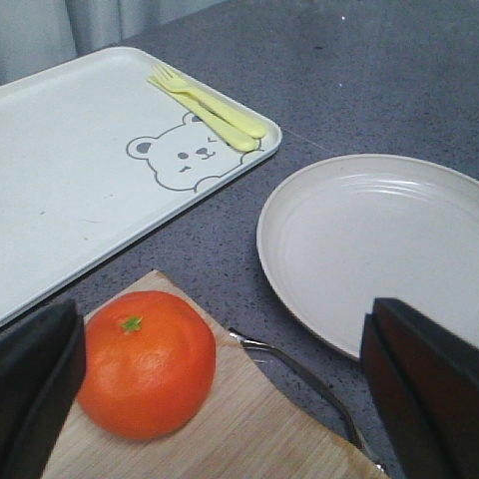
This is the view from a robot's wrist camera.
### Where does the glossy red-orange orange near (147, 383) sit relative to the end effector, in its frame, along all three axes?
Shift 32 mm to the left, 76 mm down and 86 mm forward.

### What about the wide off-white plate near (357, 229), within 200 mm of the jaw tips? True or false?
false

### Is the white tray near (63, 174) left or right of the gripper, and by how much?
It comes to 131 mm to the left.

